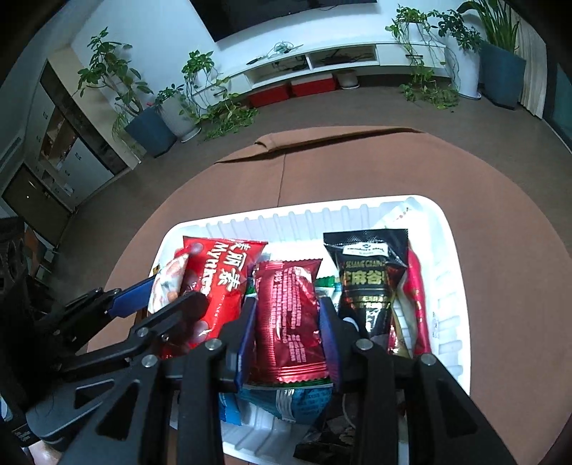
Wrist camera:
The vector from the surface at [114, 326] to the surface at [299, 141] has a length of 38 cm.
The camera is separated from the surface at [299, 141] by 27 cm.
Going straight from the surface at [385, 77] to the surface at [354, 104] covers 57 cm.
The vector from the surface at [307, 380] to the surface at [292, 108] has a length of 180 cm.
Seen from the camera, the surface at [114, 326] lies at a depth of 24 cm.
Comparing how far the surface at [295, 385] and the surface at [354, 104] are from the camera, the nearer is the surface at [295, 385].
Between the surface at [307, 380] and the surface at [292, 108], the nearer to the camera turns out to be the surface at [307, 380].
